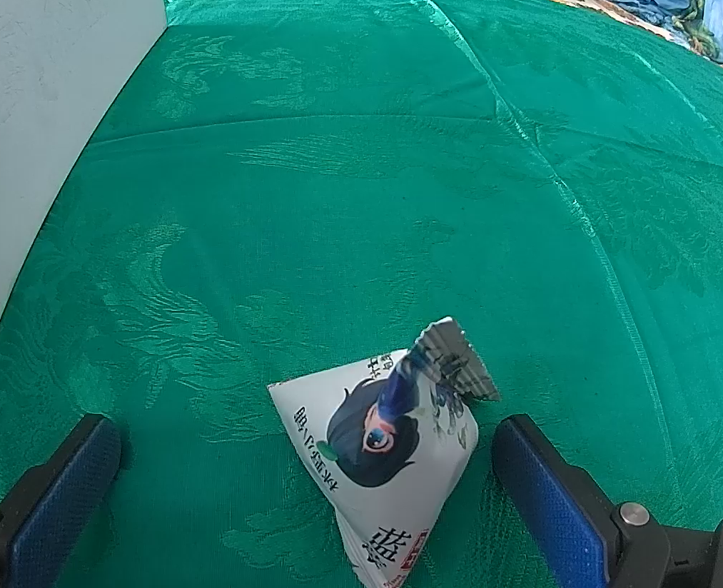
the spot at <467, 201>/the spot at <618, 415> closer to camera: The spot at <618, 415>.
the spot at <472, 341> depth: 5.1 inches.
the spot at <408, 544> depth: 3.1 inches.
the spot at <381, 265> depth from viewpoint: 5.6 inches.
